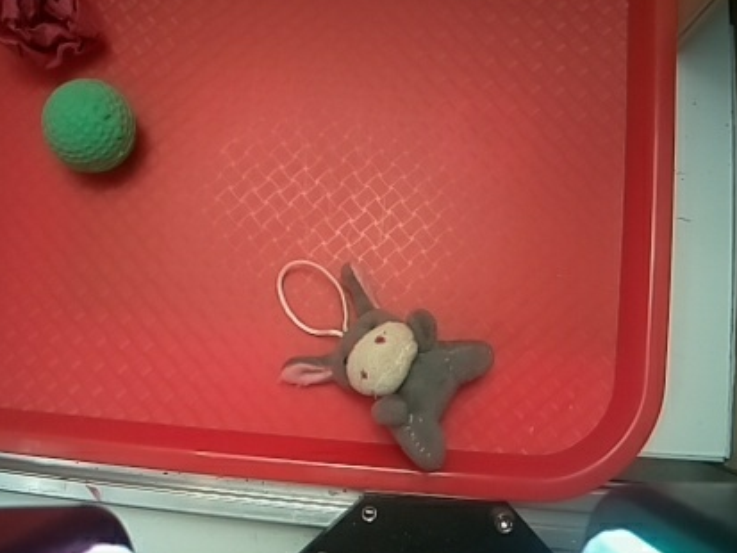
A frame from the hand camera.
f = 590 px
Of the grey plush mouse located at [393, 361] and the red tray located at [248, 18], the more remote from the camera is the red tray.
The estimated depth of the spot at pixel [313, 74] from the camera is 296 mm.
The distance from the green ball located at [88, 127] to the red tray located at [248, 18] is 100 mm.
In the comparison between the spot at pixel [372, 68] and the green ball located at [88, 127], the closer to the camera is the green ball located at [88, 127].
